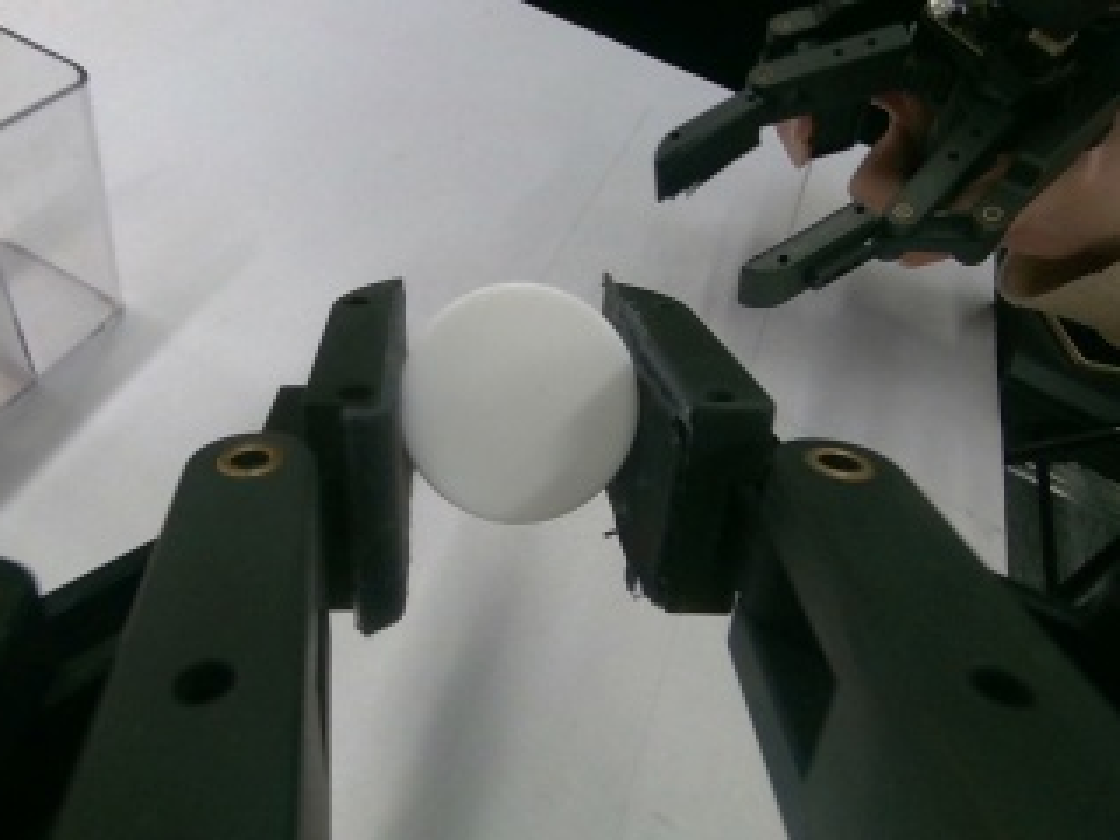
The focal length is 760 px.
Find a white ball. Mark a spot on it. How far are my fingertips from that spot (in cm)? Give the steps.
Where the fingertips would meet: pixel (484, 386), depth ≈ 10.8 cm
White ball: pixel (519, 376), depth ≈ 9.3 cm
Forward = object depth − fingertip depth = 9.3 − 10.8 = -1.5 cm
Right of the fingertips ≈ 0.4 cm
Down from the fingertips ≈ -0.1 cm
Distance = √(forward² + right² + down²) = √((-1.5)² + 0.4² + (-0.1)²) = 1.6 cm
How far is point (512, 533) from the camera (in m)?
0.240
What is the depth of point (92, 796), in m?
0.044
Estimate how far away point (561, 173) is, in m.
0.367
